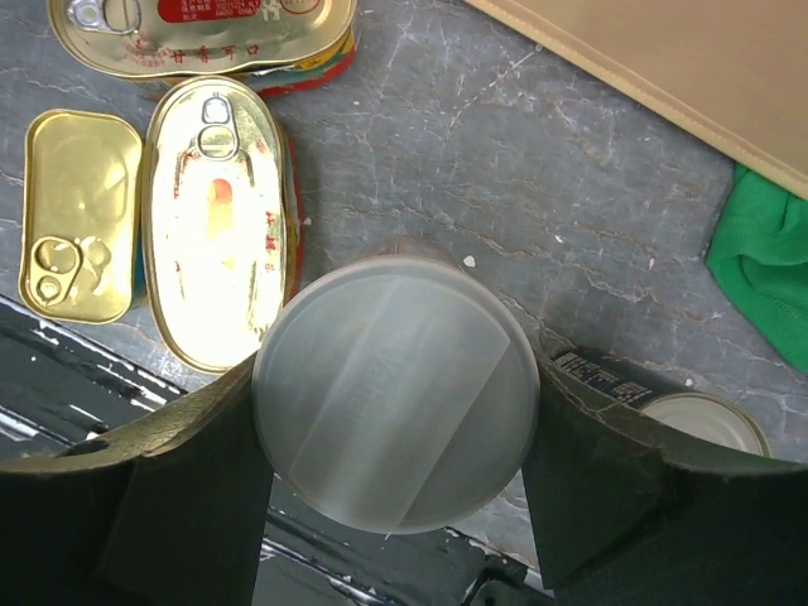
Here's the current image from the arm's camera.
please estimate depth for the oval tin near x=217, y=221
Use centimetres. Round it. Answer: 25 cm.
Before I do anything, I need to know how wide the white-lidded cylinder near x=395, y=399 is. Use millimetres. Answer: 66 mm.
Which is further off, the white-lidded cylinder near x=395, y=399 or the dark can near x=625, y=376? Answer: The dark can.
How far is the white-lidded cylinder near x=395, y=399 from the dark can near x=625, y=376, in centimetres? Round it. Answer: 16 cm.
